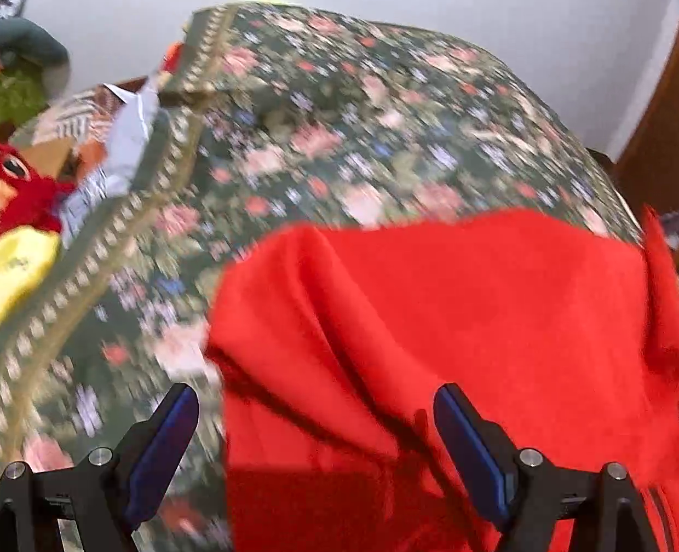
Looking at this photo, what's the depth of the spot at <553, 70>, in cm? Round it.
121

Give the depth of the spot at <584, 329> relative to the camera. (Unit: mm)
191

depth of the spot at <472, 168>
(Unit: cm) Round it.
30

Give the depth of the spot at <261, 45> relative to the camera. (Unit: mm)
370

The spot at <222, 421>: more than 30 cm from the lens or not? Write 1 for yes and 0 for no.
0

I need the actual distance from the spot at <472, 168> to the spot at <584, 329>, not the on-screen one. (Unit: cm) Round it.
18

